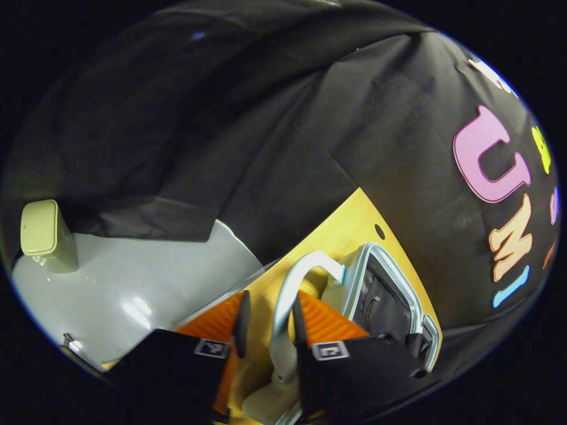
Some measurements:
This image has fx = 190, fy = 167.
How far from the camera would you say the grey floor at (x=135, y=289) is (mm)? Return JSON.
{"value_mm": 515}
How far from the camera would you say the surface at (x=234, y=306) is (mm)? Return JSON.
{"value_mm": 102}
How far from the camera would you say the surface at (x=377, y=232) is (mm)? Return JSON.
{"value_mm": 494}
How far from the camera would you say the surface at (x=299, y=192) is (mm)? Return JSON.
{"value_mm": 731}
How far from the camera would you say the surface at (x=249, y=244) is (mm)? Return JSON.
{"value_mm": 1003}
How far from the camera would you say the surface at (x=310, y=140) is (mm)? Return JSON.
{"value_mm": 607}
